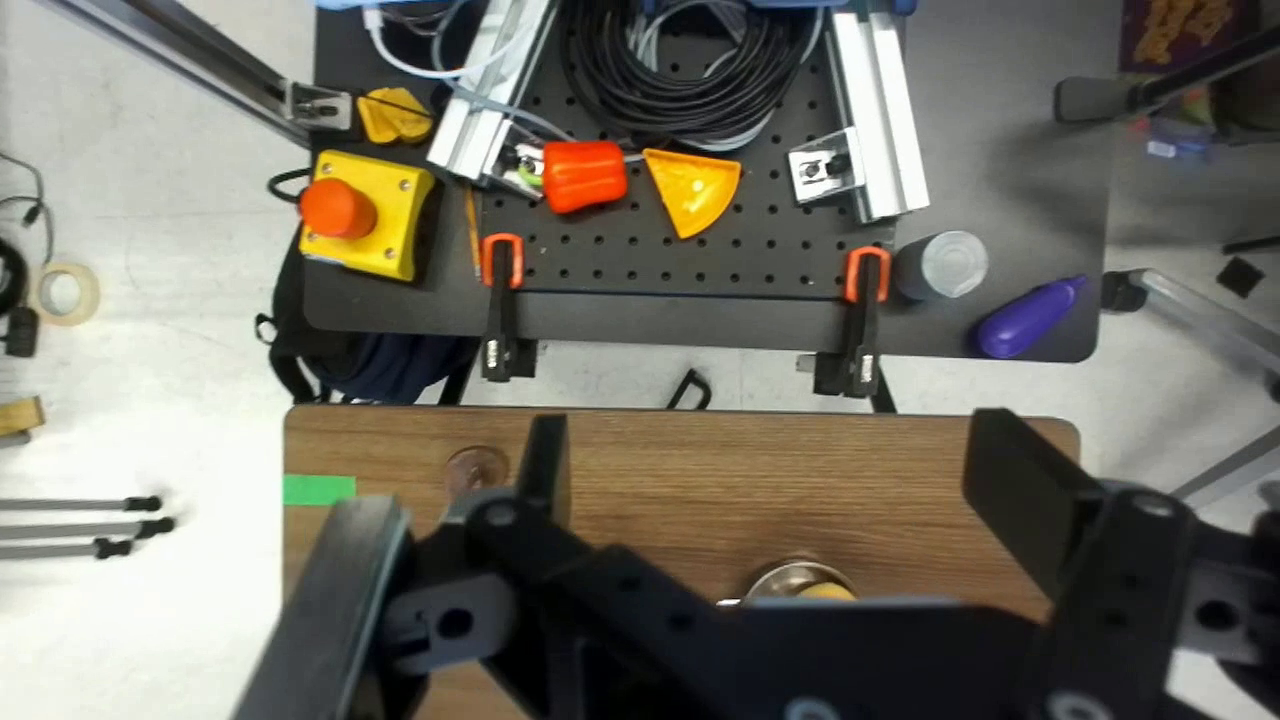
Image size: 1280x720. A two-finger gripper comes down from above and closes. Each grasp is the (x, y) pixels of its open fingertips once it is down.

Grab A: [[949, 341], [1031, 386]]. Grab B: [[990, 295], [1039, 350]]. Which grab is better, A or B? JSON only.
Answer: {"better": "B", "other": "slips"}

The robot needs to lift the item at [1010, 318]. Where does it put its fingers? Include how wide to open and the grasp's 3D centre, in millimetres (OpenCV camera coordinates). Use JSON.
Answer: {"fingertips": [[994, 292], [1051, 337]], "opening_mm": 53, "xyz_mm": [278, -35, 538]}

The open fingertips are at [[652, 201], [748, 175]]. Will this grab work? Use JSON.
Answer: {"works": true}

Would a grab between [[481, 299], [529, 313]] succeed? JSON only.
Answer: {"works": true}

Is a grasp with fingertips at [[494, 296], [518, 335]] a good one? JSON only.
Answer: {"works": false, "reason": "too_narrow"}

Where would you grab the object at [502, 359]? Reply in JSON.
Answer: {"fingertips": [[482, 302], [528, 305]]}

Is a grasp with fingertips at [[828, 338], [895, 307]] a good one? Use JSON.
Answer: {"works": true}

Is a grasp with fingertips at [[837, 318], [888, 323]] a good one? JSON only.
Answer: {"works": true}

